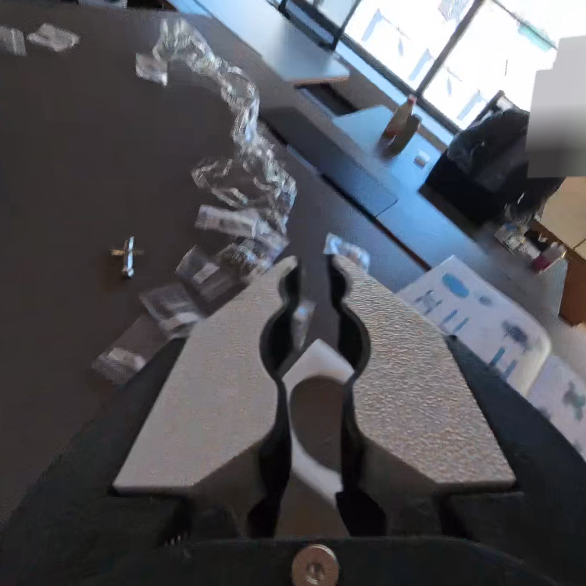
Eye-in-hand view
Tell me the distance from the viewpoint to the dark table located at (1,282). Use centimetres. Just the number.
32

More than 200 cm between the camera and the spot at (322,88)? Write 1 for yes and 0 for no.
1

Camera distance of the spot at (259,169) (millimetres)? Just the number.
531

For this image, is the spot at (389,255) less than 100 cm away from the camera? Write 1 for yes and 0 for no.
1

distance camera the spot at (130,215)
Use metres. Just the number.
0.41

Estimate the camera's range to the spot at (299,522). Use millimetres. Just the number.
296

